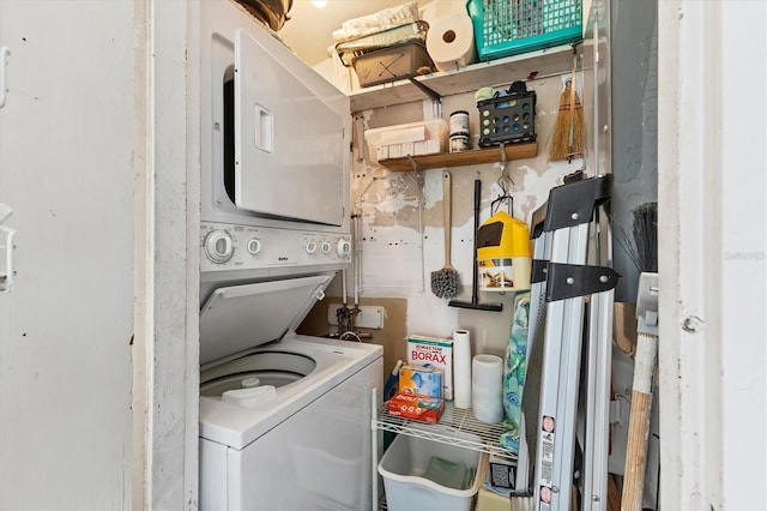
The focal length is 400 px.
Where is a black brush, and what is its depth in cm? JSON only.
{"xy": [476, 269], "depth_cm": 145.8}
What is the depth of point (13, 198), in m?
0.606
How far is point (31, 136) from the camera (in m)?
0.621
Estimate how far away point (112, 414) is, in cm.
70.6
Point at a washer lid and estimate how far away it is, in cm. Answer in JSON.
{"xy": [255, 313], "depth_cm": 116.8}
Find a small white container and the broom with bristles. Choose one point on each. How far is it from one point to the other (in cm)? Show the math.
Small white container: at (408, 137), depth ≈ 140.3 cm
Broom with bristles: at (568, 124), depth ≈ 132.0 cm
Gap in the image plane ≈ 52.9 cm
Depth gap = 140.3 - 132.0 = 8.3 cm
Distance = sqrt(gap in the image plane^2 + depth gap^2) = sqrt(52.9^2 + 8.3^2) = 53.5 cm
